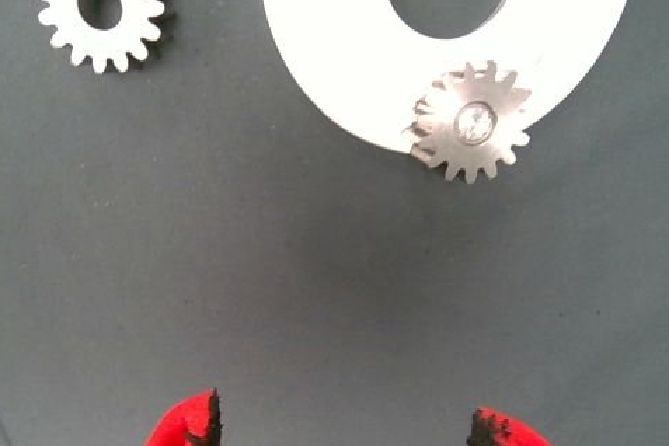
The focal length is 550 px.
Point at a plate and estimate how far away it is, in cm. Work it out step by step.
Location: (342, 61)
Edges: (278, 50), (602, 50)
Apparent size = 602 − 278 = 324 px
Actual size ≈ 12.6 cm
Depth = focal length × actual size / apparent size = 550 × 12.6 / 324 = 21.4 cm
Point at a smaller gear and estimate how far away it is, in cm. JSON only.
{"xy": [101, 7], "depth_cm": 20.2}
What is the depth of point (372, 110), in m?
0.218
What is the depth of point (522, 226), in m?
0.247
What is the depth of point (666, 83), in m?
0.222
